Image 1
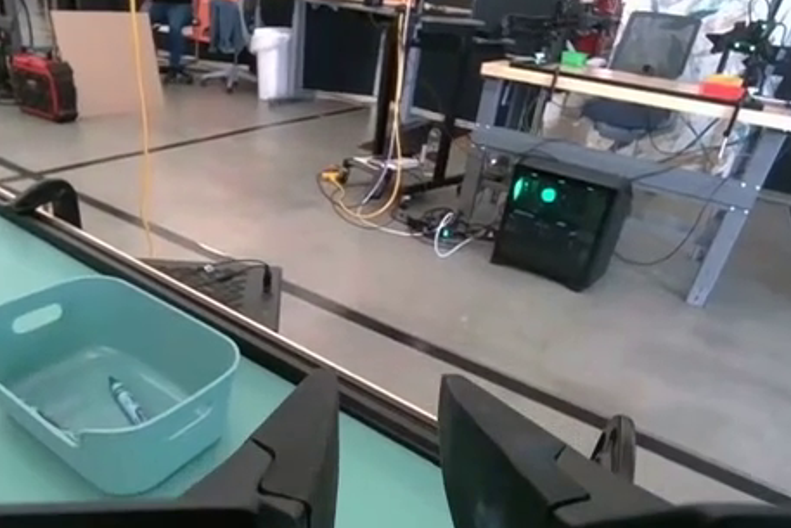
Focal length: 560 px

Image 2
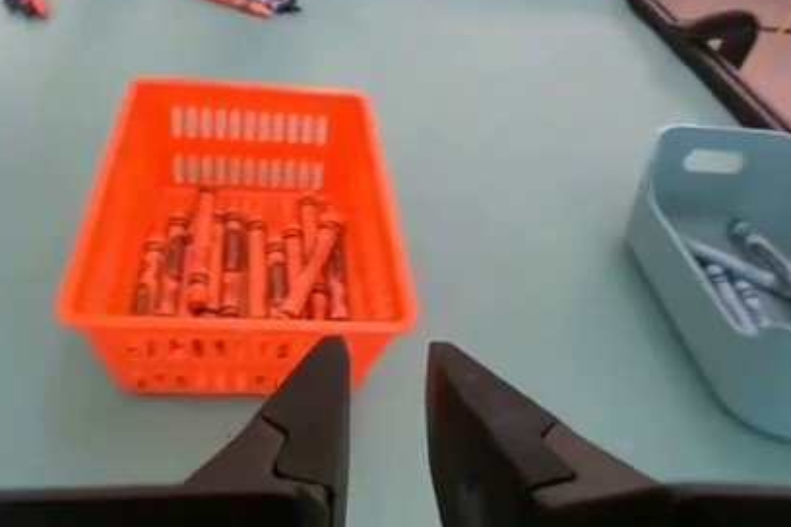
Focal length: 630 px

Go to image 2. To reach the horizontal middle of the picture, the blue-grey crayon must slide left.
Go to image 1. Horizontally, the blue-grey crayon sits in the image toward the left.
